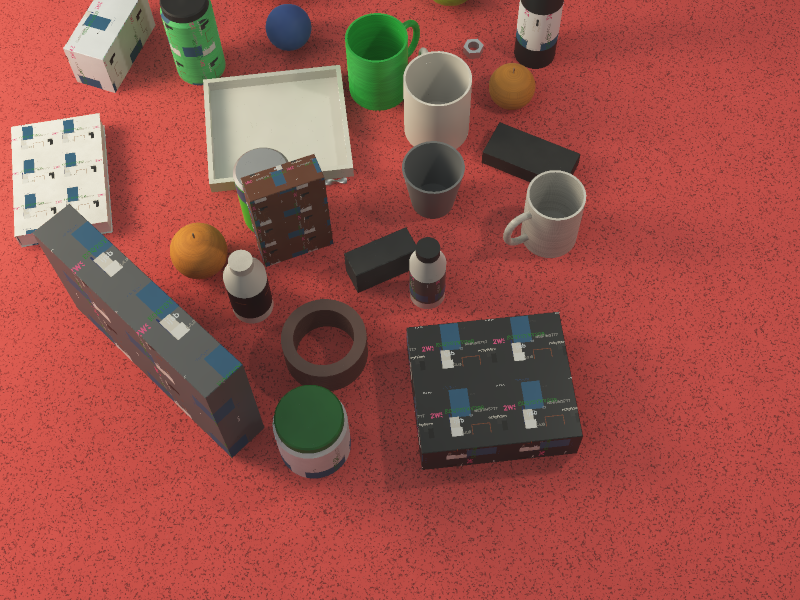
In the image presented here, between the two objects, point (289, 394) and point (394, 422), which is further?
point (394, 422)

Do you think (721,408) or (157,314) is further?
(721,408)

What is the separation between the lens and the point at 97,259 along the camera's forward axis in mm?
1288

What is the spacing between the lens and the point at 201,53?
5.168 feet

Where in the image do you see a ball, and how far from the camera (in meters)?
[288,27], 1.613 meters

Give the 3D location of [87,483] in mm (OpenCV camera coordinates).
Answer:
(-379, 222, 1369)

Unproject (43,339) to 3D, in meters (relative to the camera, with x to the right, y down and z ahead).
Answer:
(-0.460, 0.051, 1.458)

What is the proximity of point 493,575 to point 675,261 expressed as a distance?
0.487m

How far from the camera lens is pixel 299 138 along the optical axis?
1592 millimetres

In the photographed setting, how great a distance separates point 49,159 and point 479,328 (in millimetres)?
642

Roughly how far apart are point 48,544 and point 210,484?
7.87 inches

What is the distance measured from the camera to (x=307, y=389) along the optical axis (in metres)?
1.315

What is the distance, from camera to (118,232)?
5.020ft

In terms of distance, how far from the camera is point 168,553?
1.329 m

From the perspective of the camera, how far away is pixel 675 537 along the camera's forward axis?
1.329m

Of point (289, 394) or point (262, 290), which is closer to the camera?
point (289, 394)

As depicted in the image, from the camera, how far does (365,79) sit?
1558 mm

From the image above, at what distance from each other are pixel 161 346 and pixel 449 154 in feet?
1.584
